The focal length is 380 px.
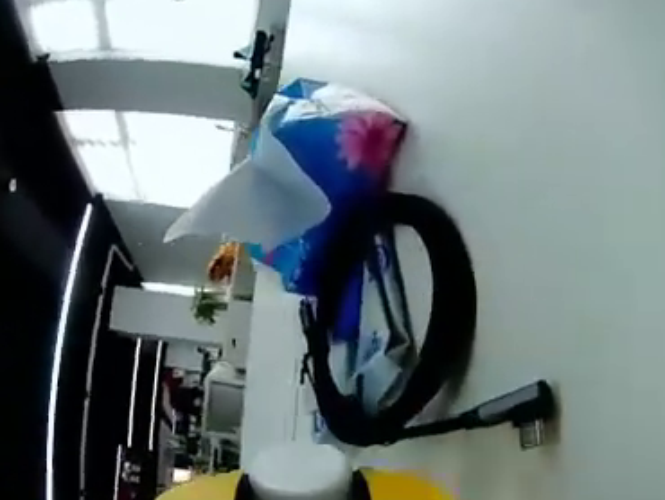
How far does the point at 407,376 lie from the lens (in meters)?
0.17

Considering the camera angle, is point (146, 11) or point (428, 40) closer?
point (428, 40)

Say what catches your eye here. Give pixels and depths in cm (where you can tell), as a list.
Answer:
- coiled black cable (410, 312)
- white table (640, 198)
- blue tissue pack (326, 177): 22.6 cm

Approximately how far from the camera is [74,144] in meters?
3.65

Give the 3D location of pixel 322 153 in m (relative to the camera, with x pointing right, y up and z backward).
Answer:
(-0.005, 0.057, -0.221)

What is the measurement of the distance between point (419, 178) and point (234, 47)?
121.87 inches

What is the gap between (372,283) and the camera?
0.21 meters

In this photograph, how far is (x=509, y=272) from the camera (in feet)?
0.41

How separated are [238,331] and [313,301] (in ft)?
10.79

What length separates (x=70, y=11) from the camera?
6.879 ft

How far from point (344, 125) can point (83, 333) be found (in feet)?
17.72

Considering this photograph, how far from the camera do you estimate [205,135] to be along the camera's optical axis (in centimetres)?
375.5

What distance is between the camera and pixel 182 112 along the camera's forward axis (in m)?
3.35

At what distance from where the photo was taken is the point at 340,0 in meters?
0.48

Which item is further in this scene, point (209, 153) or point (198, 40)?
point (209, 153)

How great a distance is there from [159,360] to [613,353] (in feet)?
19.10

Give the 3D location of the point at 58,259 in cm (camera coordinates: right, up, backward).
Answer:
(-330.5, -2.0, -375.1)

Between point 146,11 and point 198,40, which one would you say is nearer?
point 146,11
